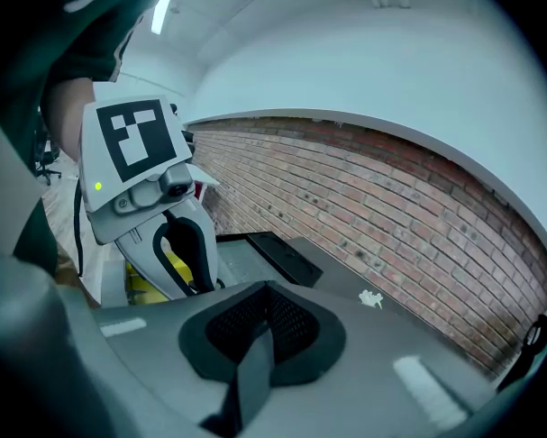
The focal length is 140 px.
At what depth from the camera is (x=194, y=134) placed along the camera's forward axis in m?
2.24

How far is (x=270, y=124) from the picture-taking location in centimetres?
97.9

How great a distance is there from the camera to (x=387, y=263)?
0.52 metres

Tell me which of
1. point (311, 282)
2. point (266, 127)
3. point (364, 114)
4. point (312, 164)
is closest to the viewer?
point (311, 282)

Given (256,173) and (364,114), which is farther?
(256,173)

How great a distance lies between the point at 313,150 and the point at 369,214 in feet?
1.60

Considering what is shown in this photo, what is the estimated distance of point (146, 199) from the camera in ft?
0.28

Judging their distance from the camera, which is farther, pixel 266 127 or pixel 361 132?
pixel 266 127

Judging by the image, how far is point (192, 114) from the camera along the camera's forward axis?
2.09 meters

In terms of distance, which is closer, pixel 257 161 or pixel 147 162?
pixel 147 162

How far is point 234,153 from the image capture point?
126.7cm

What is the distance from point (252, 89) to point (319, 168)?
101.3cm

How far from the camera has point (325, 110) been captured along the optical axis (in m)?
0.57

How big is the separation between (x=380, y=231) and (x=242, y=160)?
116.8 cm

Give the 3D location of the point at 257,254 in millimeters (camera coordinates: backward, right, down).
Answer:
(-323, -39, 87)

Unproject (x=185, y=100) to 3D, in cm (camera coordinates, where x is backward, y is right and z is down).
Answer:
(-230.5, -214.9, -291.3)

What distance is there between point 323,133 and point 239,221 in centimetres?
92.7

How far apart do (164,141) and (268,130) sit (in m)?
1.13

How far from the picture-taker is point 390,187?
1.704ft

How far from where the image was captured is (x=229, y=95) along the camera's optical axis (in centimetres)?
120.6

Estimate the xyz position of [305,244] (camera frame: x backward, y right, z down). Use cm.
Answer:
(-70.3, 17.1, 13.5)

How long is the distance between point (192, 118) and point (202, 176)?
193.8 cm

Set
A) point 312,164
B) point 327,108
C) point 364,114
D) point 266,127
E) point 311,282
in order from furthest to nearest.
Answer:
point 266,127 > point 312,164 > point 327,108 > point 364,114 > point 311,282
